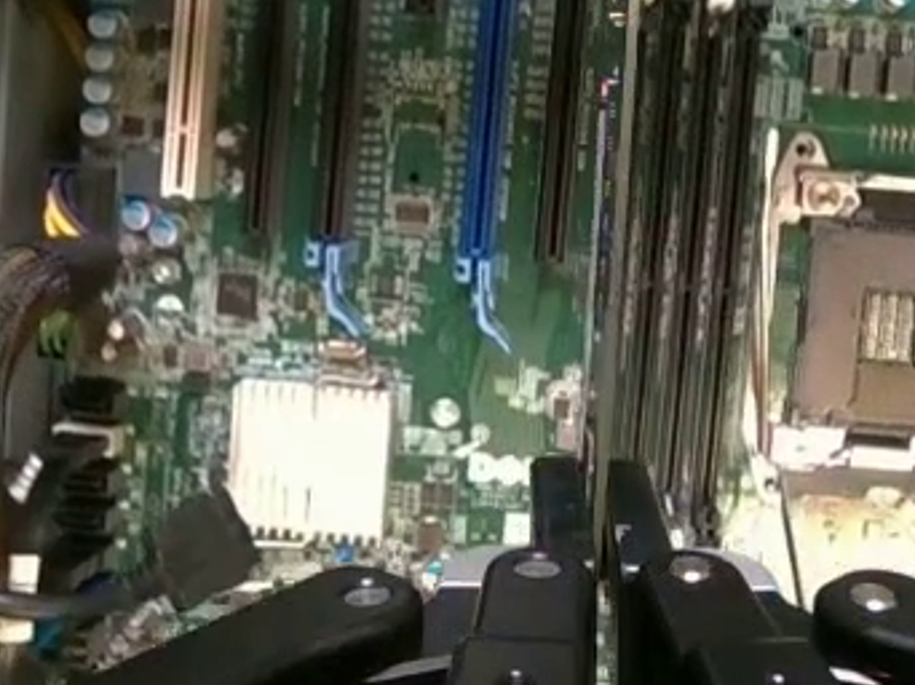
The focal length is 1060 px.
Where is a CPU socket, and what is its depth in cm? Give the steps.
Location: (894, 311)
Edges: (887, 470), (906, 176)
Size in the image = √((906 - 887)² + (470 - 176)²) = 295 px
True size ≈ 8.1 cm
Depth = focal length · true size / size in the image = 1060 · 8.1 / 295 = 29.1 cm
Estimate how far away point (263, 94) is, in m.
0.286
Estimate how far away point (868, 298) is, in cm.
29.0
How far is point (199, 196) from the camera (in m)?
0.286
